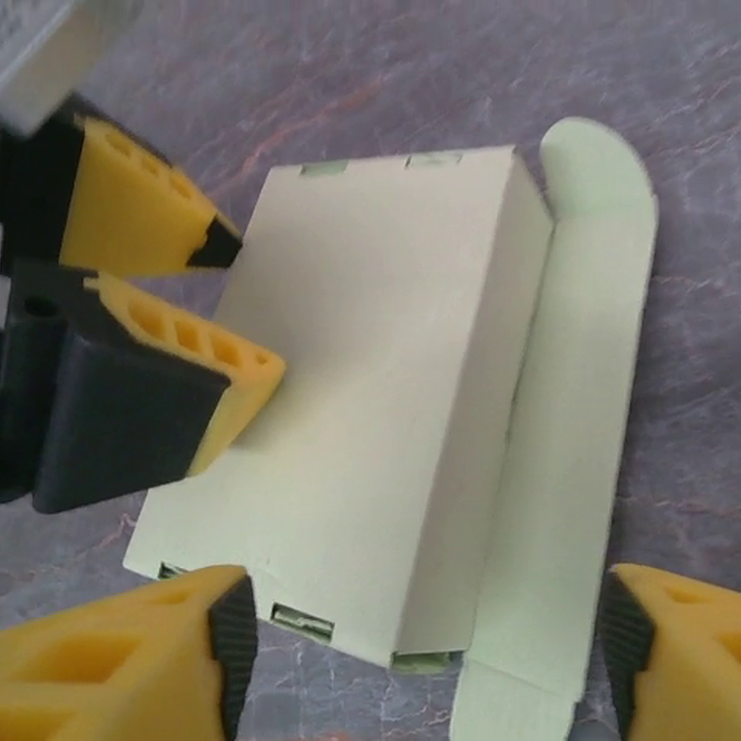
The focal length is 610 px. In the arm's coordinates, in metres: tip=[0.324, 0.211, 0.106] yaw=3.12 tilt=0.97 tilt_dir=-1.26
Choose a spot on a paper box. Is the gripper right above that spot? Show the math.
Paper box: pixel (374, 385)
Where the gripper would land: (565, 614)
Gap right in the picture ≈ -0.039 m
Gap up in the picture ≈ 0.060 m
Picture right, in the arm's axes = (cos(yaw), sin(yaw)) = (cos(3.12), sin(3.12)) = (-1.000, 0.022)
Picture up, in the arm's axes = (-sin(yaw), cos(yaw)) = (-0.022, -1.000)
Move = gap right * picture right + gap up * picture up = -0.039 * (-1.000, 0.022) + 0.060 * (-0.022, -1.000) = (0.038, -0.061) m
Goal = tip + move = (0.324, 0.211) + (0.038, -0.061) = (0.362, 0.150) m
Length of the move = sqrt(0.038^2 + (-0.061)^2) = 0.072 m
Lined up (within 0.02 m)? 0.072 >= 0.02, so no
